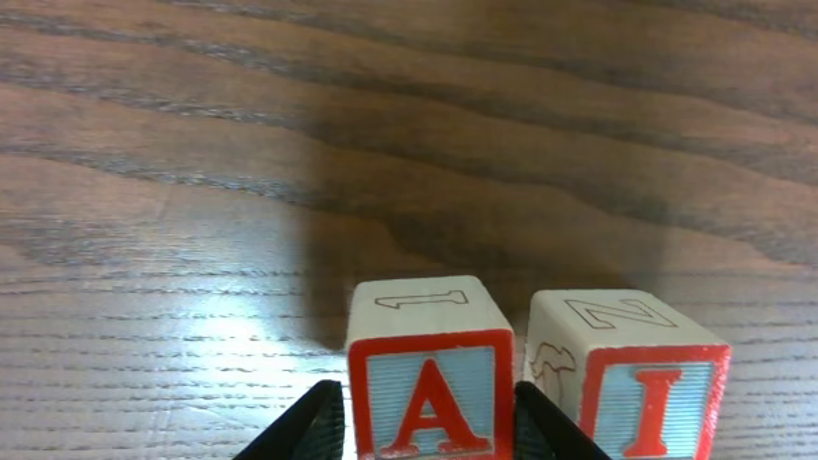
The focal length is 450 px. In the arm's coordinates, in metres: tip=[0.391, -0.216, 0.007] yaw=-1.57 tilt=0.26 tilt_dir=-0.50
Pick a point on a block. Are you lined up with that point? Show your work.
Block: at (430, 397)
Going straight down, the gripper lands at: (417, 404)
Gap right in the picture ≈ 0.000 m
Gap up in the picture ≈ 0.010 m
Picture right, in the arm's axes = (cos(yaw), sin(yaw)) = (cos(-1.57), sin(-1.57)) = (0.001, -1.000)
Picture up, in the arm's axes = (-sin(yaw), cos(yaw)) = (1.000, 0.001)
Move = gap right · picture right + gap up · picture up = 0.000 · (0.001, -1.000) + 0.010 · (1.000, 0.001) = (0.010, 0.000) m
New position = tip + move = (0.391, -0.216) + (0.010, 0.000) = (0.401, -0.216) m
Length of the move = √(0.010² + 0.000²) = 0.010 m
Lined up (within 0.02 m)? 0.010 < 0.02, so yes
